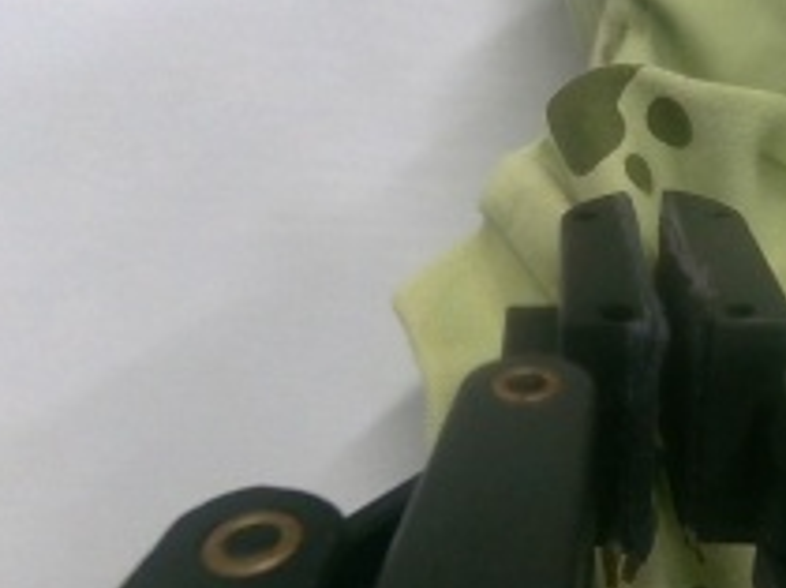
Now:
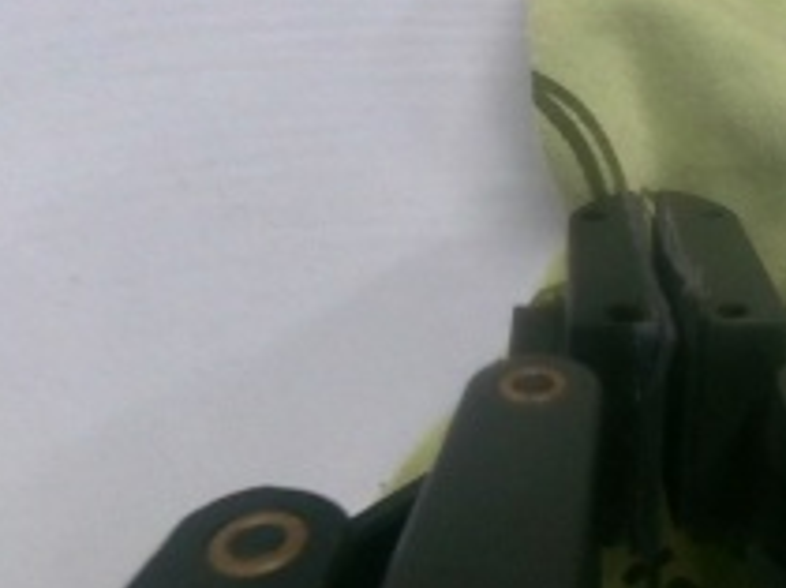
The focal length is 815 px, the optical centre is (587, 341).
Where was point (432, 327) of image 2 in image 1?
[280, 272]
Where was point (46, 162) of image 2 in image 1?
[19, 156]
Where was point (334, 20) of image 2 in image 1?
[228, 70]
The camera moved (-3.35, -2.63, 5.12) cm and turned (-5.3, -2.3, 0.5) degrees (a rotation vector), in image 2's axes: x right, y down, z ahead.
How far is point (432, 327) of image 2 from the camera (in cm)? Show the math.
Same point in image 1: (280, 272)
Lens distortion: small
With the camera's turn undone = (280, 272) rotated by (5.3, 2.3, -0.5) degrees = (313, 199)
Shift in y = 199 - 327 = -128 px
Pixels from centre = 199 - 341 = -142 px
Depth = (focal length * move down - pixels from centre * move ahead) / shift = (815 * (-2.63) - (-142) * 5.12) / (-128) = (-2143.45 - (-727.04)) / (-128) = -1416.41 / (-128) = 11.1 cm
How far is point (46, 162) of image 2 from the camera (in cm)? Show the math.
Same point in image 1: (19, 156)
Lens distortion: small
With the camera's turn undone = (19, 156) rotated by (5.3, 2.3, -0.5) degrees = (51, 86)
Shift in y = 86 - 162 = -76 px
Pixels from centre = 86 - 341 = -255 px
Depth = (focal length * move down - pixels from centre * move ahead) / shift = (815 * (-2.63) - (-255) * 5.12) / (-76) = (-2143.45 - (-1305.6)) / (-76) = -837.85 / (-76) = 11.0 cm
